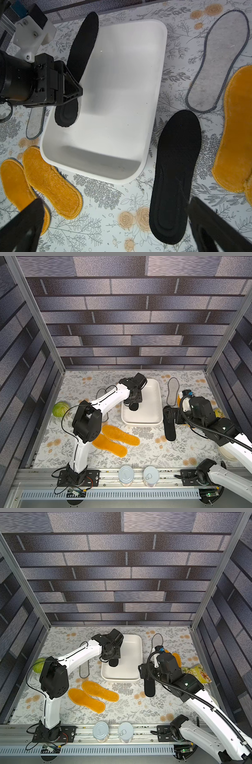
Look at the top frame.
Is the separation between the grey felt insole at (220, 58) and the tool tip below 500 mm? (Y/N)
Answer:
Y.
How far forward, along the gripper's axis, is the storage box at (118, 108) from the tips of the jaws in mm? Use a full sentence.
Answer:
The axial distance from the jaws to the storage box at (118, 108) is 286 mm.
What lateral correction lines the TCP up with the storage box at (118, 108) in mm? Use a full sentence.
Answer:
I need to move sideways to line up with the storage box at (118, 108), and the move is 10 mm right.
